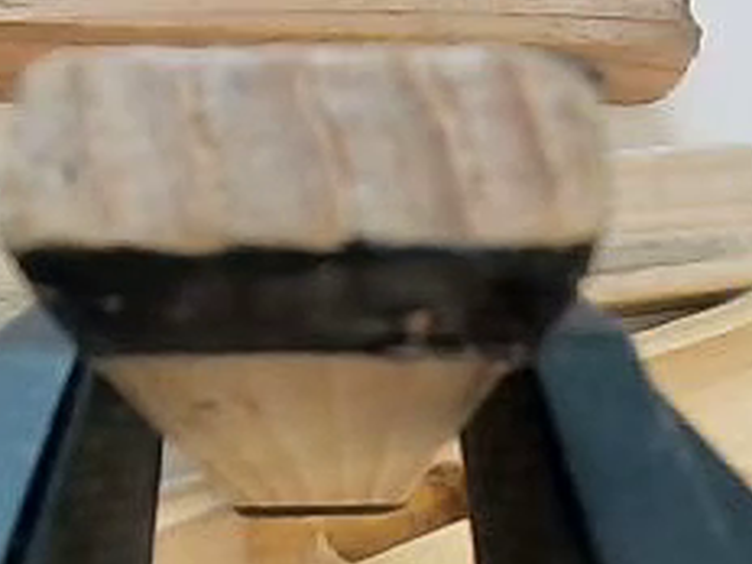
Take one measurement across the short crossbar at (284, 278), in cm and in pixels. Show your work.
Physical span ≈ 3.4 cm
Opposite edges: (27, 278), (585, 278)
Span in pixels = 585 - 27 = 558 px
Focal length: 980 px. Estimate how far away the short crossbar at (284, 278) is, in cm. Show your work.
Depth = focal length × physical span / span in pixels = 980 × 3.4 / 558 = 6.0 cm
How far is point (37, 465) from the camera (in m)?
0.066
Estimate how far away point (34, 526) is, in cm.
6.3
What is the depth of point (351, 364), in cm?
6.5
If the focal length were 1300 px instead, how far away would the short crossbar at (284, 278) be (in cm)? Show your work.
Depth = focal length × physical span / span in pixels = 1300 × 3.4 / 558 = 7.9 cm
